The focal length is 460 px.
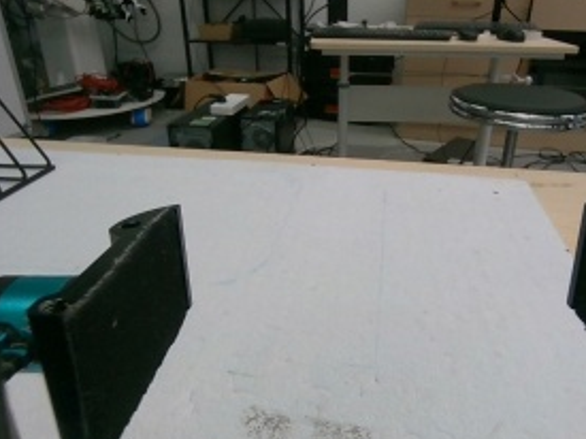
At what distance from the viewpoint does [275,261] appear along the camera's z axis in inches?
11.68

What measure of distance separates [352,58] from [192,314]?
2.66 meters

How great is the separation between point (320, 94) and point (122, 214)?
2704 mm

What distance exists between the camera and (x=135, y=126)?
293.3 centimetres

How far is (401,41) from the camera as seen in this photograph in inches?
55.12

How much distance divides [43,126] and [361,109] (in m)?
1.96

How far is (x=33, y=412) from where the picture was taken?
200 mm

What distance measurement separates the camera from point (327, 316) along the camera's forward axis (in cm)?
24.7

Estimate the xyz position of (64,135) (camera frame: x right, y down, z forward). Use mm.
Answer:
(-1313, -489, 2781)

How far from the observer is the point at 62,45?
9.156 feet

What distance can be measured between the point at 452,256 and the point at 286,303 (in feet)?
0.38

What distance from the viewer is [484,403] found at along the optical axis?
191mm

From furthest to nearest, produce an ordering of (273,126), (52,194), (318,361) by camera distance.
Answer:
(273,126), (52,194), (318,361)

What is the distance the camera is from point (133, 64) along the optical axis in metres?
3.15

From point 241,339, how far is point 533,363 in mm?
140

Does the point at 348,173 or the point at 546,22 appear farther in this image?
the point at 546,22

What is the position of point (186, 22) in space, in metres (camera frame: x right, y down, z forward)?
(-0.678, -1.268, 3.010)

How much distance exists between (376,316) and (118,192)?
254mm

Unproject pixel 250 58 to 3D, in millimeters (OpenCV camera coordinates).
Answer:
(-298, -1150, 3320)

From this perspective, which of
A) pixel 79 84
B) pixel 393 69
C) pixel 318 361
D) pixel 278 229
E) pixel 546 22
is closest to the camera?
pixel 318 361

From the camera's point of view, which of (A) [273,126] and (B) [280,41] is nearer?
(A) [273,126]

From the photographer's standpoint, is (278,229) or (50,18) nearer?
(278,229)

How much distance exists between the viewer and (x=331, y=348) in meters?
0.23
